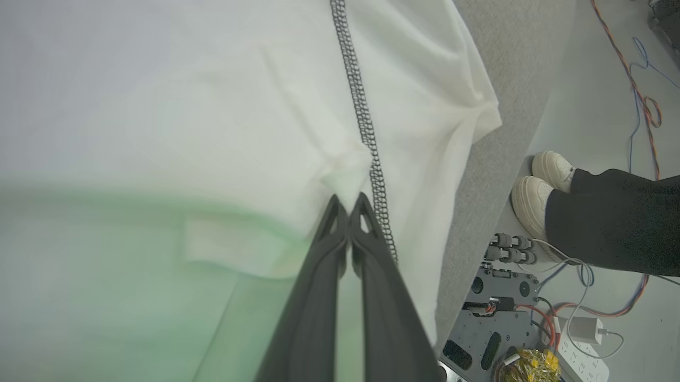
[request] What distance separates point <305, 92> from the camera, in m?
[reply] Roughly 0.153 m from the viewpoint.
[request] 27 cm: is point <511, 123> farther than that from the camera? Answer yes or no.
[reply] No
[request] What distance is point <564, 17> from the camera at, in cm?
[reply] Approximately 27.0 cm.
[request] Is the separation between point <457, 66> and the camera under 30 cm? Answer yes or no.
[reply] Yes
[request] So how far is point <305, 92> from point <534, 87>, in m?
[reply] 0.224 m or so.
